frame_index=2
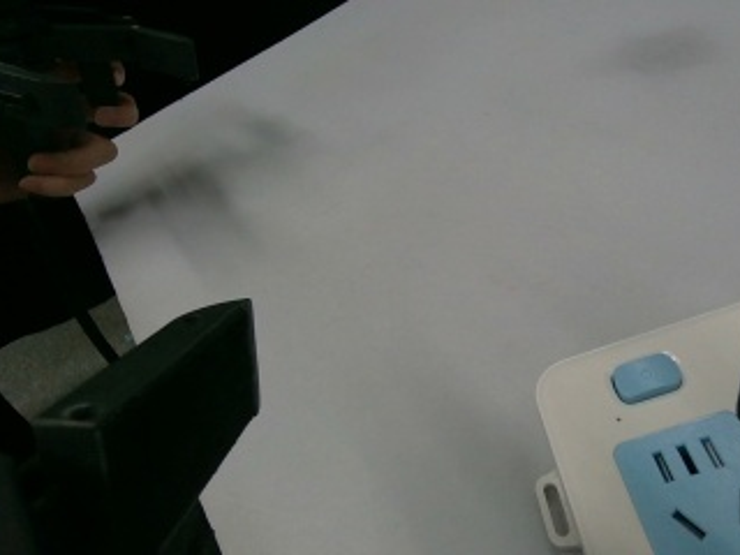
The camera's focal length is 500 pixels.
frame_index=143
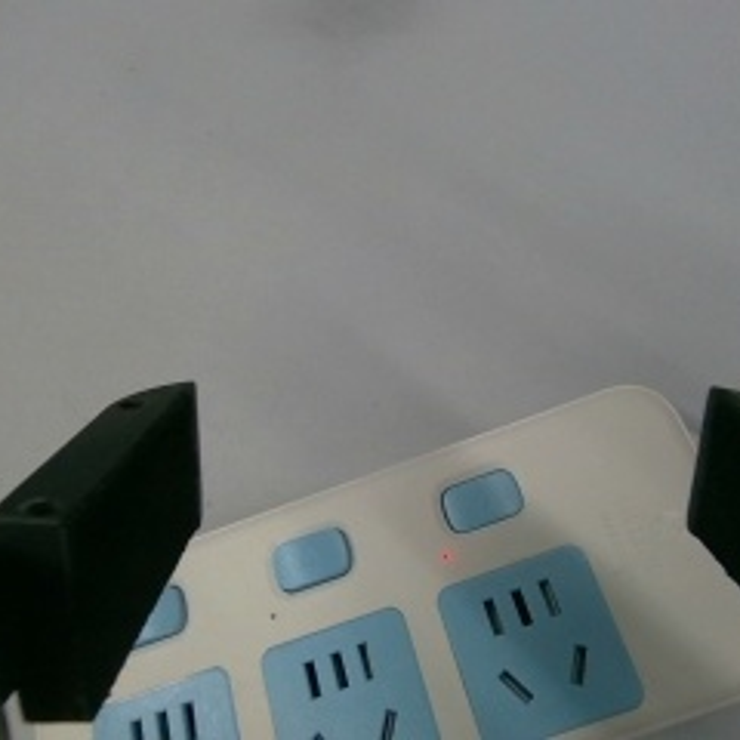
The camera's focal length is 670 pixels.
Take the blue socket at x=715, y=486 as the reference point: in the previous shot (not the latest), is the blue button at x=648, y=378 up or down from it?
up
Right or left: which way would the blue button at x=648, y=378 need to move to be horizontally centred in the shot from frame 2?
left
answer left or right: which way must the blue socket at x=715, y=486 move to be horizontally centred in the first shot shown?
left
